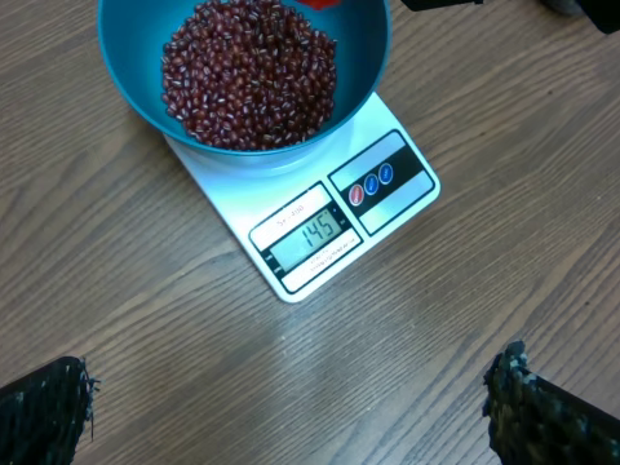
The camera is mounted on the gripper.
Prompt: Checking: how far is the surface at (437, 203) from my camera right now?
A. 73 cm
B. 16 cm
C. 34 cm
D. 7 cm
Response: C

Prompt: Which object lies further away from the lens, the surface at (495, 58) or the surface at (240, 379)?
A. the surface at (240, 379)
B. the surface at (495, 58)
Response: B

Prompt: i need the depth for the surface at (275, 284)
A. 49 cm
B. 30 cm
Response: B

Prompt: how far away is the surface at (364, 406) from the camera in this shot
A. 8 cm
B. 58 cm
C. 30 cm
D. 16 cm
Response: C

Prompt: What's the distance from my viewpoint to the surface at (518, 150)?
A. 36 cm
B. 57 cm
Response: A

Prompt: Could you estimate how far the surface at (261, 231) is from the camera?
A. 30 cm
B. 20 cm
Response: A

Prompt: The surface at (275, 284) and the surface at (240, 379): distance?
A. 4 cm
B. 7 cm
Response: B

